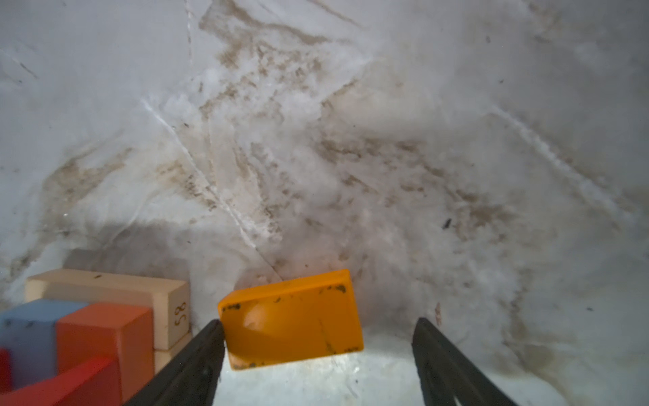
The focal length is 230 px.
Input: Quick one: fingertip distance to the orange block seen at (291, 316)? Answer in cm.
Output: Around 1.2 centimetres to the orange block seen at (291, 316).
